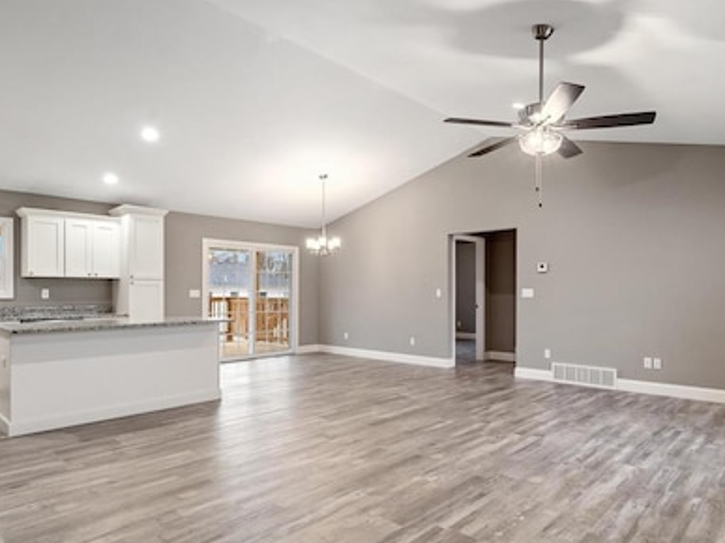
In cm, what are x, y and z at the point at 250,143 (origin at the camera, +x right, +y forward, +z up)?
(-136, 667, 158)

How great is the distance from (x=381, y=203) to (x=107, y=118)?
467 centimetres

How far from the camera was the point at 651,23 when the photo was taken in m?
2.99

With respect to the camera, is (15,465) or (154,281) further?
(154,281)

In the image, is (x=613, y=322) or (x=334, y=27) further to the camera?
(x=613, y=322)

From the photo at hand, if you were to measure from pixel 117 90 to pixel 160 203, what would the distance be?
3030mm

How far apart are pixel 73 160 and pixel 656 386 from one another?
7.37 meters

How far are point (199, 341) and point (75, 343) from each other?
47.1 inches

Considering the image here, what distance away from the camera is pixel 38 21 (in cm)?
414

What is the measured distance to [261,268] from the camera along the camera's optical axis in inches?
382

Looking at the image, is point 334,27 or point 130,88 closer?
point 334,27

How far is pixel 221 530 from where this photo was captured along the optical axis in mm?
2702

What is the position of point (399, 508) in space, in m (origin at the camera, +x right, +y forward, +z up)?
(0.23, 2.90, -1.37)

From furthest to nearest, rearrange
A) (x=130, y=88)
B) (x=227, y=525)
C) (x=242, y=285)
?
(x=242, y=285), (x=130, y=88), (x=227, y=525)

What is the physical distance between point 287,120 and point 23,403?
3.88m

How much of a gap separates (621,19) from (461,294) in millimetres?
8048

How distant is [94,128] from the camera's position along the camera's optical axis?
578cm

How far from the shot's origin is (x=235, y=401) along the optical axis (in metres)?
5.82

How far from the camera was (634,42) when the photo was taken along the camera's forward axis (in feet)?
10.8

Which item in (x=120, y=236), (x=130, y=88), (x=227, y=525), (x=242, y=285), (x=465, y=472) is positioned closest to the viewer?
(x=227, y=525)

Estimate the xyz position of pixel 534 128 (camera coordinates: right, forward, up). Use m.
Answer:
(1.19, 3.46, 0.97)

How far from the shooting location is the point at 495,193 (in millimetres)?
7585

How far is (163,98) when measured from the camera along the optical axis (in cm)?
542
